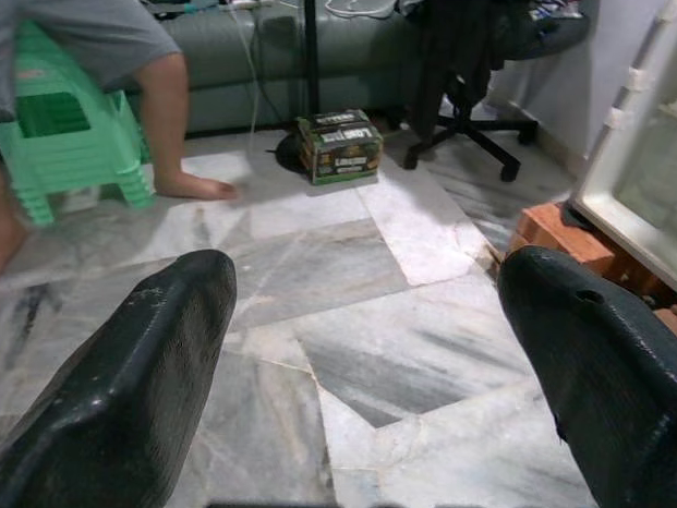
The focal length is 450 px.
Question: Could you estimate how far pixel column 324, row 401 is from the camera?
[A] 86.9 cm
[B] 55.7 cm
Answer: [A] 86.9 cm

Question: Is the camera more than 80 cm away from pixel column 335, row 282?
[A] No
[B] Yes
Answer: [B] Yes

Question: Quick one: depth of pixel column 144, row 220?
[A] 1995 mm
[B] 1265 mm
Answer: [B] 1265 mm

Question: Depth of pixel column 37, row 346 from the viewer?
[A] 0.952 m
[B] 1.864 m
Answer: [A] 0.952 m

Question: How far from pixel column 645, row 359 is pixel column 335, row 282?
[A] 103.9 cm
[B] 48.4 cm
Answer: [A] 103.9 cm

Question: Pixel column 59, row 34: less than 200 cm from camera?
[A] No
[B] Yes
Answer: [B] Yes

